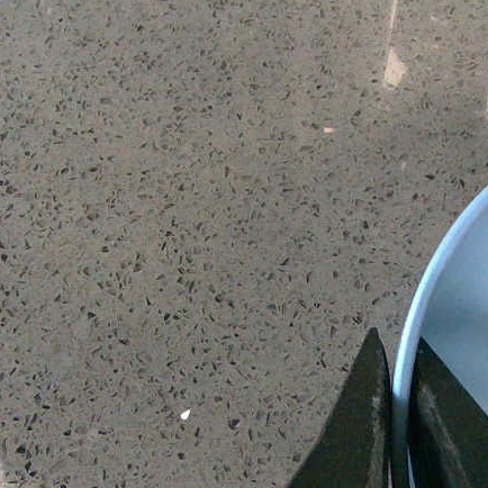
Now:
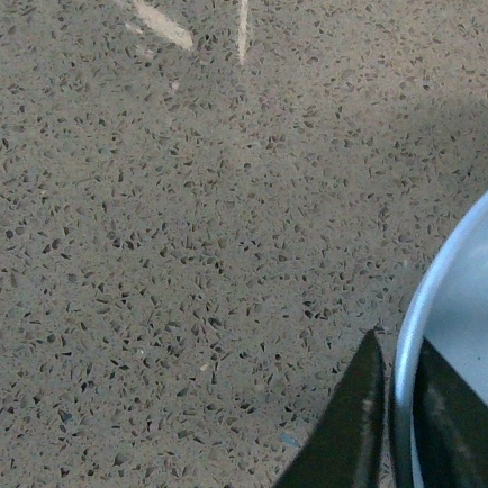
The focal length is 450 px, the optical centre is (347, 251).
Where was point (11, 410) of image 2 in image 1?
hidden
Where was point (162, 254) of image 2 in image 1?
out of view
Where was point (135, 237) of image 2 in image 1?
out of view
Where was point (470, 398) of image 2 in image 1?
on the gripper
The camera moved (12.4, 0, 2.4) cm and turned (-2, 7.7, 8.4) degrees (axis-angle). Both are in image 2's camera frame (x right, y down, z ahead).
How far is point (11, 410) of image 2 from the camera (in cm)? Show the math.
In image 1: hidden, so can't triangulate
Depth ~ 12.3 cm
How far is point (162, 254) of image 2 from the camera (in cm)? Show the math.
In image 1: out of view, so can't triangulate
Depth ~ 14.0 cm
